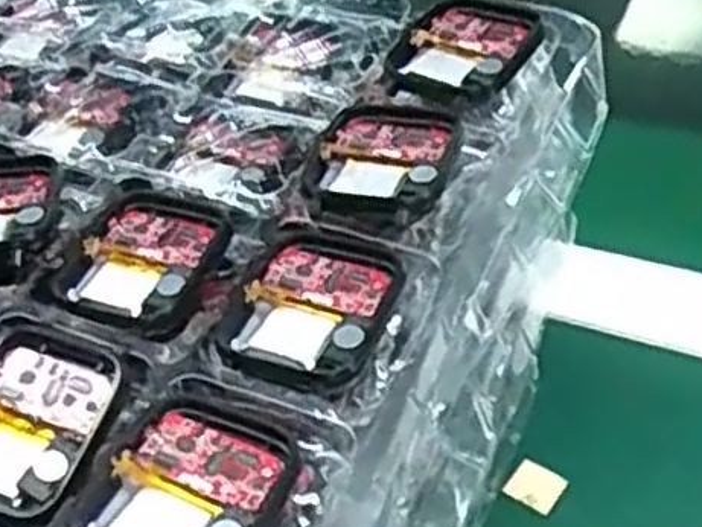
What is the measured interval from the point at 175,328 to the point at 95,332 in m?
0.020

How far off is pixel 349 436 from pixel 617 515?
0.133 m

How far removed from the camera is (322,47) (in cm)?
35.3

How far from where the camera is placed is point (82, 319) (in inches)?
9.98

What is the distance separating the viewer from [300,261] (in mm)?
267

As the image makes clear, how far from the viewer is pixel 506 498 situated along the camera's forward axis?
348 mm

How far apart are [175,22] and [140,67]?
27mm

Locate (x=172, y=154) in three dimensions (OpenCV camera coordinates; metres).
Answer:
(-0.054, -0.033, 0.317)

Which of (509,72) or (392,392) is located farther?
(509,72)

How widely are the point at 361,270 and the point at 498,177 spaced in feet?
0.224

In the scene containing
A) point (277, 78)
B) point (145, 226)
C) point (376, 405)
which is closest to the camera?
point (376, 405)

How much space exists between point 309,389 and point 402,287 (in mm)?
38

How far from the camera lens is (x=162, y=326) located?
256 mm

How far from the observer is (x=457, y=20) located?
335mm

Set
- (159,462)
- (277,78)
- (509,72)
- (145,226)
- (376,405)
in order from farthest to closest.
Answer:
(277,78), (509,72), (145,226), (376,405), (159,462)

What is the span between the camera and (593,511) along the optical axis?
0.344 meters

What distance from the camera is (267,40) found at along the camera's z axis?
0.359 meters

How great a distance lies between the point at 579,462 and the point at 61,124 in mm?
201

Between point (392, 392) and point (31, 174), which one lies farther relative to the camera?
point (31, 174)

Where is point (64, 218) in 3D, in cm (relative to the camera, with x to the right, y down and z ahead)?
(-7.8, -1.2, 28.3)

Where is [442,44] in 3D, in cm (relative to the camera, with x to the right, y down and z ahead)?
(2.8, -6.8, 33.0)

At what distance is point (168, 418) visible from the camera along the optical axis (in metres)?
0.230

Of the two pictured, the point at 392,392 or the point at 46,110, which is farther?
the point at 46,110
